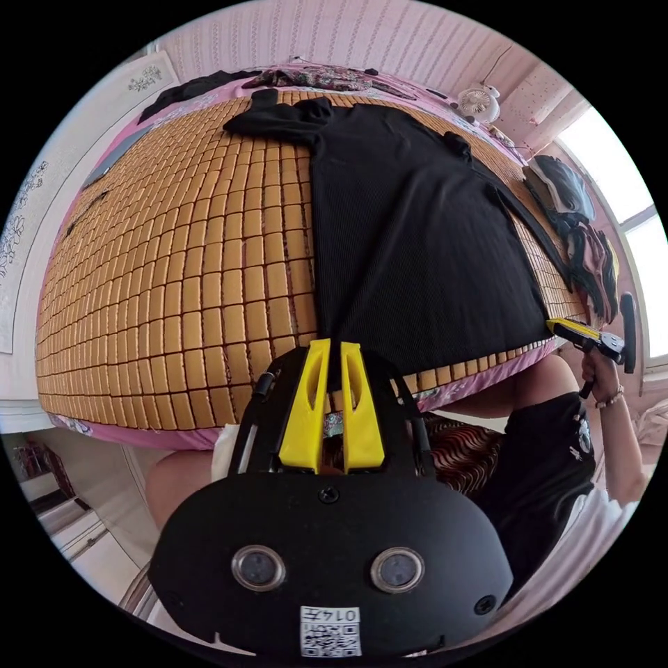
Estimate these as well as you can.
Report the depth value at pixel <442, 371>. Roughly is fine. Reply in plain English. Pixel <442, 371> lies at roughly 21 cm from the camera.
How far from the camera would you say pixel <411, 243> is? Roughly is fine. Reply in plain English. The distance from the camera to pixel <411, 243> is 22 cm.
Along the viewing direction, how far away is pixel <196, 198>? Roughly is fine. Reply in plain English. In camera coordinates, pixel <196, 198> has a depth of 19 cm.
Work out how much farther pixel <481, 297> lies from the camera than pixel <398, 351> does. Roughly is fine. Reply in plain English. The depth of pixel <481, 297> minus the depth of pixel <398, 351> comes out to 3 cm.
